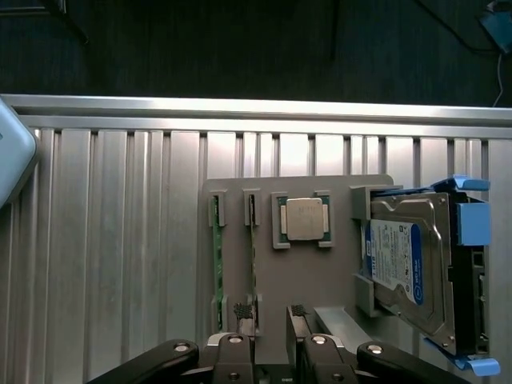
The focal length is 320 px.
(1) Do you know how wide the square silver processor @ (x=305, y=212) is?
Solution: 3.8 cm
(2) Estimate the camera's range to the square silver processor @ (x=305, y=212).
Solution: 32.4 cm
